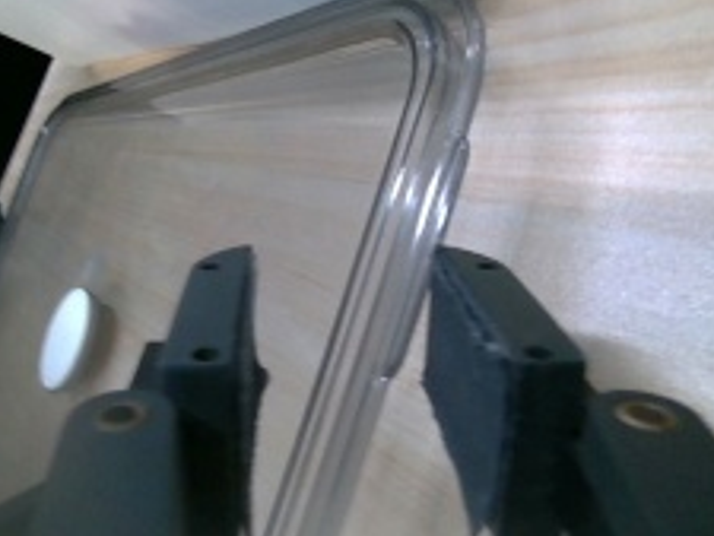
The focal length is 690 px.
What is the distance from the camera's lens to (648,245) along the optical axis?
10.7 cm

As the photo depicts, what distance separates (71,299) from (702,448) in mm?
213

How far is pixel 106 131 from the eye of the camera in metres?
0.284

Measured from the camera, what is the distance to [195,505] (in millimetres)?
74

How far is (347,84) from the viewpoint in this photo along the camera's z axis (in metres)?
0.171

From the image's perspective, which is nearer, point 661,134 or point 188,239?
point 661,134

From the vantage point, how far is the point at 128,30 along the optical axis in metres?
0.243

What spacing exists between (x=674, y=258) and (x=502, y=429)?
4.7 centimetres

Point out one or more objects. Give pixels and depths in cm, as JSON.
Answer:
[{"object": "lid", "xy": [245, 185], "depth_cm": 19.1}]

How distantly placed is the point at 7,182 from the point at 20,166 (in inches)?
0.70

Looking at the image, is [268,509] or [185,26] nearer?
[268,509]

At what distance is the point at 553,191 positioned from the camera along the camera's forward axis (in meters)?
0.121

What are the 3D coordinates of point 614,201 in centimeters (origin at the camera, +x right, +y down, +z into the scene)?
(4.0, -1.1, 11.3)

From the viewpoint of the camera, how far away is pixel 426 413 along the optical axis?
4.90 inches

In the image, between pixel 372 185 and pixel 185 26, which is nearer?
pixel 372 185

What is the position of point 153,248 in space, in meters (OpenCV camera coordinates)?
(-0.066, -0.006, 0.217)

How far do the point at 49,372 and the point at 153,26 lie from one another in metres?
0.125

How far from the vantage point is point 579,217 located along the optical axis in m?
0.116
